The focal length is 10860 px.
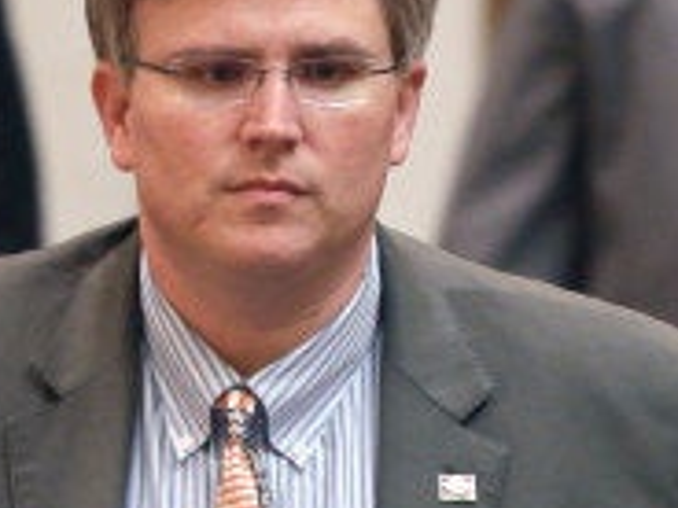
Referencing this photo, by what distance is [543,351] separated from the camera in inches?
315

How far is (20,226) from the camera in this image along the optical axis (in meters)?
13.5

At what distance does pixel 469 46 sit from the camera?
15.9 m

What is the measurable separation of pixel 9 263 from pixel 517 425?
1.52ft

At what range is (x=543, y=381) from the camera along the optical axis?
26.1ft

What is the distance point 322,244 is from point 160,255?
22cm

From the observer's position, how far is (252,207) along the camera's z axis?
7676 mm

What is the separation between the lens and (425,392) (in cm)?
788

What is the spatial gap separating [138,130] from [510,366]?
1.22 ft

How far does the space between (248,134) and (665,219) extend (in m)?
4.40

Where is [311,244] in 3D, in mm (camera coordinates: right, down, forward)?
(-20, -7, 7720)

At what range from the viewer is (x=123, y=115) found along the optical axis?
25.7 feet

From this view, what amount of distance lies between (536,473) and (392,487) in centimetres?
12

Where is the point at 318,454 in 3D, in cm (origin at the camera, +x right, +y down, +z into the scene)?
(-1, 15, 792)

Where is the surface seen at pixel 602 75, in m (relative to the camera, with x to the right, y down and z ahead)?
(0.30, -0.20, 12.22)

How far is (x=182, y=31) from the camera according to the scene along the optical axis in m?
7.67

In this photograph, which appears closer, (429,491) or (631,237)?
(429,491)

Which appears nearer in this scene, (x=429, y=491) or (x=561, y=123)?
(x=429, y=491)

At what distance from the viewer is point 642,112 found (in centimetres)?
1209

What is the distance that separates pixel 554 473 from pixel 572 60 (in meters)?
4.54
